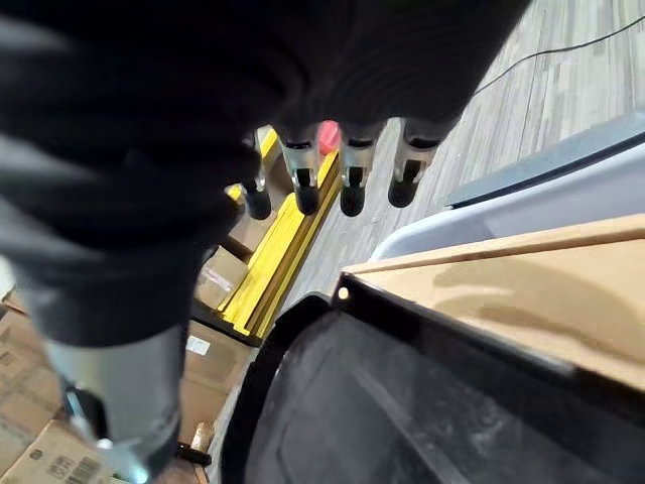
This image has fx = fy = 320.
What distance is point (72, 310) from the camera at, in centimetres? Approximately 6.1 centimetres.
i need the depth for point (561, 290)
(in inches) Approximately 5.5 inches.
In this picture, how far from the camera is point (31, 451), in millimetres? Approximately 915 millimetres.
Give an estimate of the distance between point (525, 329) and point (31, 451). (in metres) Approximately 1.310 metres.
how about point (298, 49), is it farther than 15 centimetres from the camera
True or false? False.
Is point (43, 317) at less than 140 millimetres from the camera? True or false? True.
